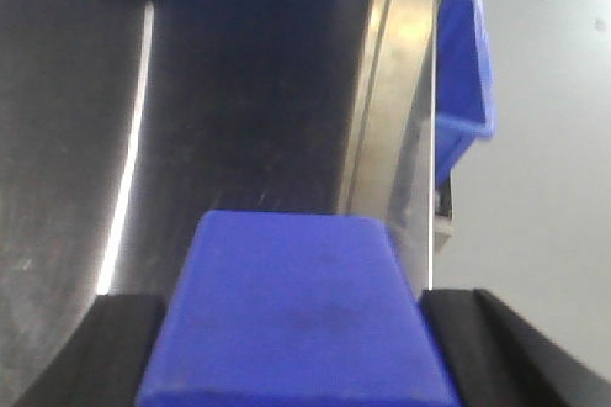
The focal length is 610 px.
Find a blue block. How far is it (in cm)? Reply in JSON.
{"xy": [296, 369], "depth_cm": 7.7}
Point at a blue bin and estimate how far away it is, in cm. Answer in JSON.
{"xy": [466, 101], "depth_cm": 111.2}
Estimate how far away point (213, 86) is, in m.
0.398
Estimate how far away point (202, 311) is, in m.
0.089
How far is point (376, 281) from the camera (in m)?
0.096
